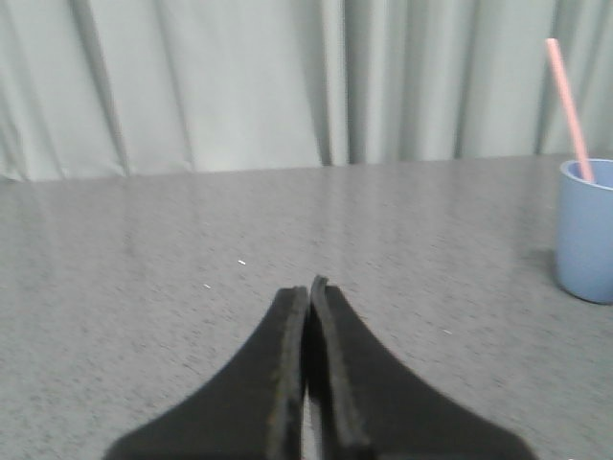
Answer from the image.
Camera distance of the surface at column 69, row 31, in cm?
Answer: Maybe 60 cm.
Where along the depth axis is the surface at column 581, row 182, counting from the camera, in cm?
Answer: It's about 36 cm away.
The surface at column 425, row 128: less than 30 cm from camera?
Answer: No.
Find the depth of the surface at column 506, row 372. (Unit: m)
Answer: Looks like 0.32 m.
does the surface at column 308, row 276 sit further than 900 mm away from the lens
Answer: No.
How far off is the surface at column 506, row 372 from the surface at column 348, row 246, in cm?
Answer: roughly 20 cm
